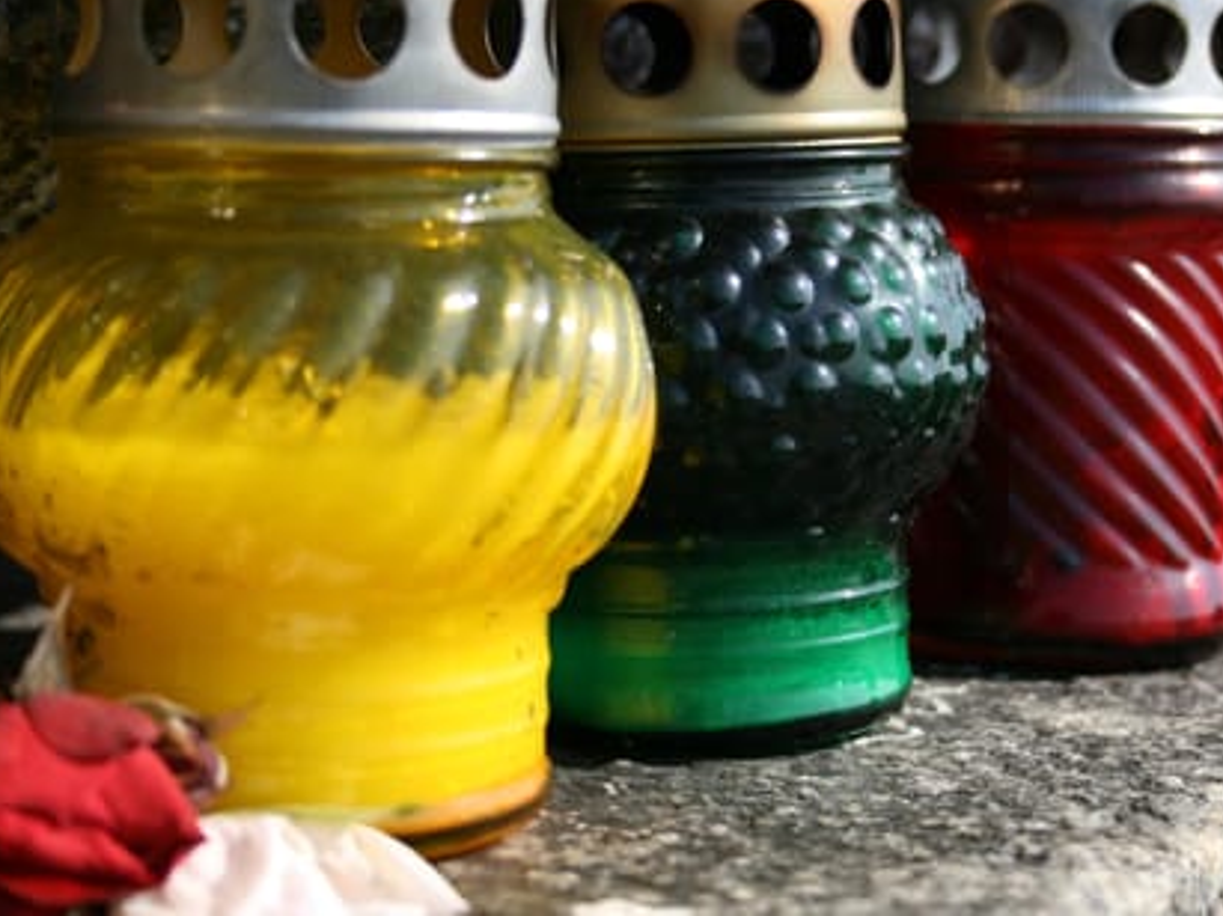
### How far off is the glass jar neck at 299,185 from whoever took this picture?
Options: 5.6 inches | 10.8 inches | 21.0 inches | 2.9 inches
21.0 inches

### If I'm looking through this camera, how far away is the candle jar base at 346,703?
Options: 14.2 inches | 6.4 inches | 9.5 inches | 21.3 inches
21.3 inches

